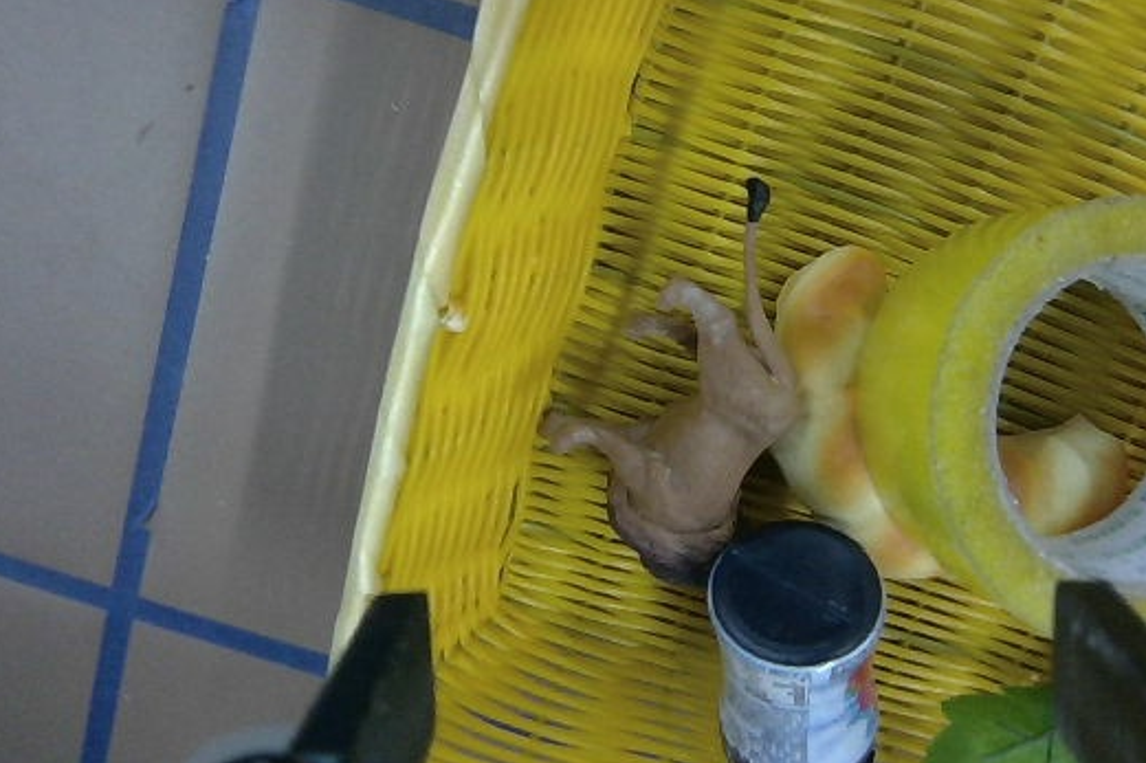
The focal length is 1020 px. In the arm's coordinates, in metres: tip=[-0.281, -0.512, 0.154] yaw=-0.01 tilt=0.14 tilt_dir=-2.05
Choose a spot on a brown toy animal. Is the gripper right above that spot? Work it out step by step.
Brown toy animal: at (700, 449)
Spot straight below the gripper: (733, 355)
Gap right in the picture ≈ -0.010 m
Gap up in the picture ≈ -0.030 m
Picture right, in the arm's axes = (cos(yaw), sin(yaw)) = (cos(-0.01), sin(-0.01)) = (1.000, -0.010)
Picture up, in the arm's axes = (-sin(yaw), cos(yaw)) = (0.010, 1.000)
Move = gap right × picture right + gap up × picture up = -0.010 × (1.000, -0.010) + (-0.030) × (0.010, 1.000) = (-0.010, -0.030) m
Target = tip + move = (-0.281, -0.512) + (-0.010, -0.030) = (-0.291, -0.542) m
Length of the move = √((-0.010)² + (-0.030)²) = 0.032 m
Lined up (within 0.02 m)? 0.032 ≥ 0.02, so no
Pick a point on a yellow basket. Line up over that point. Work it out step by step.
Yellow basket: at (502, 152)
Spot straight below the gripper: (733, 355)
Gap right in the picture ≈ -0.056 m
Gap up in the picture ≈ 0.056 m
Picture right, in the arm's axes = (cos(yaw), sin(yaw)) = (cos(-0.01), sin(-0.01)) = (1.000, -0.010)
Picture up, in the arm's axes = (-sin(yaw), cos(yaw)) = (0.010, 1.000)
Move = gap right × picture right + gap up × picture up = -0.056 × (1.000, -0.010) + 0.056 × (0.010, 1.000) = (-0.055, 0.057) m
Target = tip + move = (-0.281, -0.512) + (-0.055, 0.057) = (-0.336, -0.455) m
Length of the move = √((-0.055)² + 0.057²) = 0.079 m
Lined up before moving (within 0.02 m)? 0.079 ≥ 0.02, so no
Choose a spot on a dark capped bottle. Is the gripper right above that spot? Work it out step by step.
Dark capped bottle: at (795, 636)
Spot straight below the gripper: (733, 355)
Gap right in the picture ≈ 0.016 m
Gap up in the picture ≈ -0.073 m
Picture right, in the arm's axes = (cos(yaw), sin(yaw)) = (cos(-0.01), sin(-0.01)) = (1.000, -0.010)
Picture up, in the arm's axes = (-sin(yaw), cos(yaw)) = (0.010, 1.000)
Move = gap right × picture right + gap up × picture up = 0.016 × (1.000, -0.010) + (-0.073) × (0.010, 1.000) = (0.015, -0.073) m
Target = tip + move = (-0.281, -0.512) + (0.015, -0.073) = (-0.266, -0.585) m
Length of the move = √(0.015² + (-0.073)²) = 0.075 m
Lined up (within 0.02 m)? 0.075 ≥ 0.02, so no
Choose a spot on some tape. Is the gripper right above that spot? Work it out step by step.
Tape: at (931, 372)
Spot straight below the gripper: (733, 355)
Gap right in the picture ≈ 0.048 m
Gap up in the picture ≈ 0.002 m
Picture right, in the arm's axes = (cos(yaw), sin(yaw)) = (cos(-0.01), sin(-0.01)) = (1.000, -0.010)
Picture up, in the arm's axes = (-sin(yaw), cos(yaw)) = (0.010, 1.000)
Move = gap right × picture right + gap up × picture up = 0.048 × (1.000, -0.010) + 0.002 × (0.010, 1.000) = (0.048, 0.002) m
Target = tip + move = (-0.281, -0.512) + (0.048, 0.002) = (-0.233, -0.510) m
Length of the move = √(0.048² + 0.002²) = 0.048 m
Lined up (within 0.02 m)? 0.048 ≥ 0.02, so no
